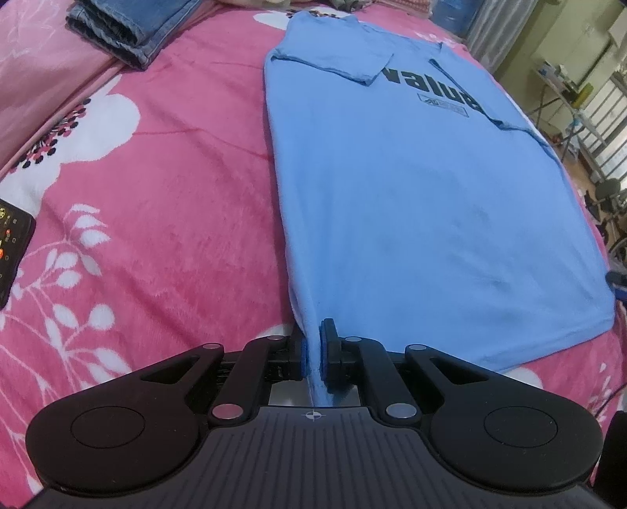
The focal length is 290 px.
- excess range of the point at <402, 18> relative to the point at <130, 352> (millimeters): 393
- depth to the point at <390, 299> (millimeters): 170
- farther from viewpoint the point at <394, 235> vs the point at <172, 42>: point at <172, 42>
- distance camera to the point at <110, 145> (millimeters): 175
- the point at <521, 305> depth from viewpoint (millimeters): 193
